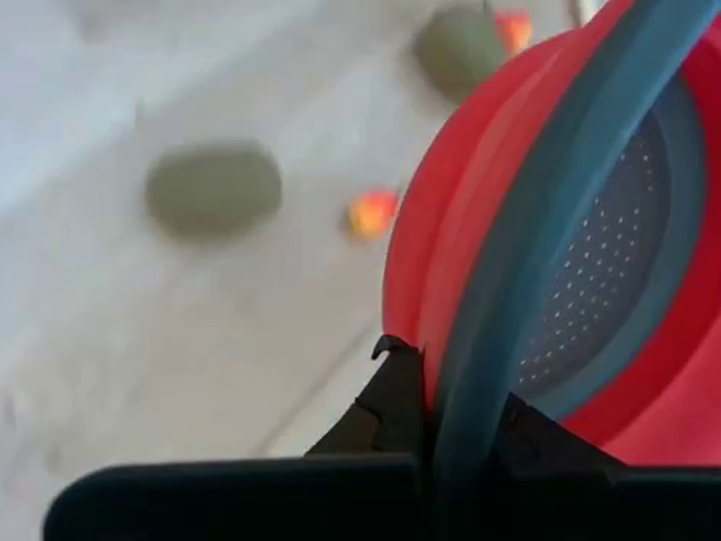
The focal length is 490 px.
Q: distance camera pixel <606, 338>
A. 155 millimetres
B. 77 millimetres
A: A.
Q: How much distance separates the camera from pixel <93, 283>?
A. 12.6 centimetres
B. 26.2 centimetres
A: B.
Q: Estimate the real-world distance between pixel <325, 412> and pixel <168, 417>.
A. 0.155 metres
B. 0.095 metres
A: B.
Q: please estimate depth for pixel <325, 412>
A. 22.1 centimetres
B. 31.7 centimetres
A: B.
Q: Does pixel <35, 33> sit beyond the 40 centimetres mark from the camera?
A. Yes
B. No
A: B.
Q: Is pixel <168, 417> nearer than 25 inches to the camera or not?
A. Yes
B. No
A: A.
